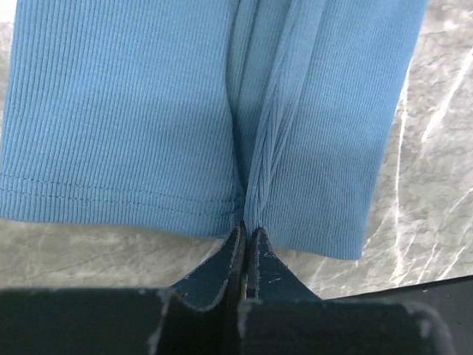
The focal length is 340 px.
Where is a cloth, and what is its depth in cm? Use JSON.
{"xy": [191, 110], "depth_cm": 15.0}
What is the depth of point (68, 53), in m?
0.13
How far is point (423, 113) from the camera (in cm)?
19.9
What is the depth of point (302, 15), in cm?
15.3
